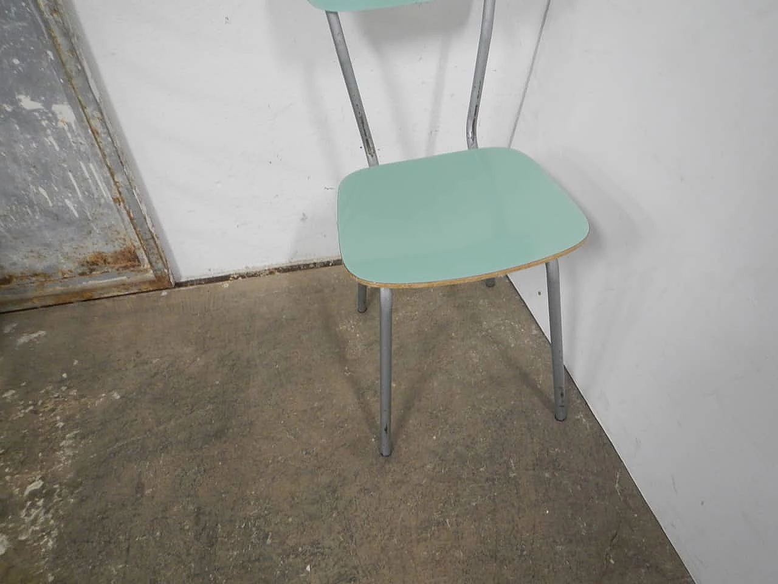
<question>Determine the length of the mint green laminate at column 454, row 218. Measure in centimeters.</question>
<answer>roughly 39.1cm</answer>
